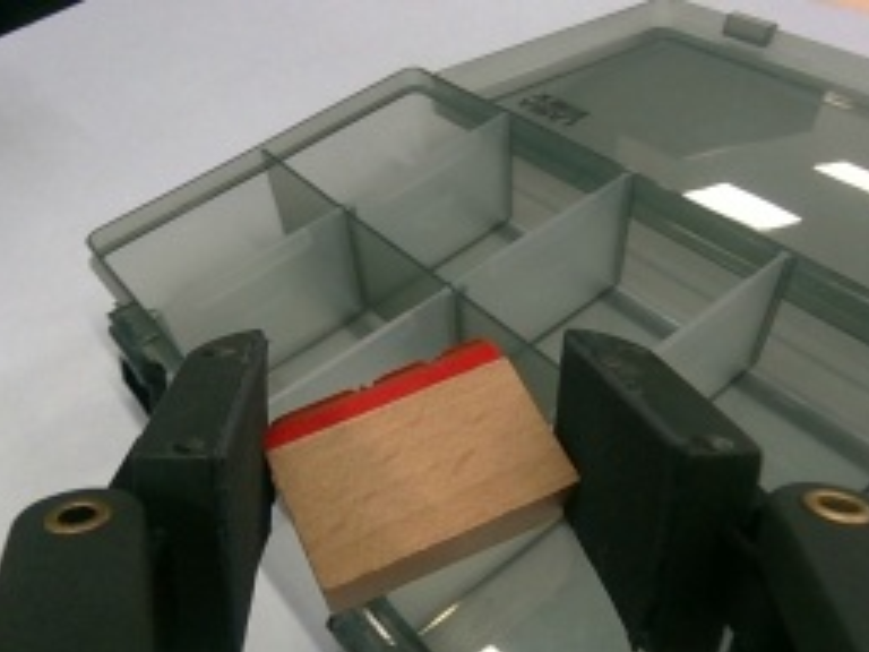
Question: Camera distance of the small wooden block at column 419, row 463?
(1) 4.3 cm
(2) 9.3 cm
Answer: 2

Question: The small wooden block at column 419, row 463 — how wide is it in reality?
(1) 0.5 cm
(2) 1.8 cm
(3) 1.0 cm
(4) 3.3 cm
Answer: 4

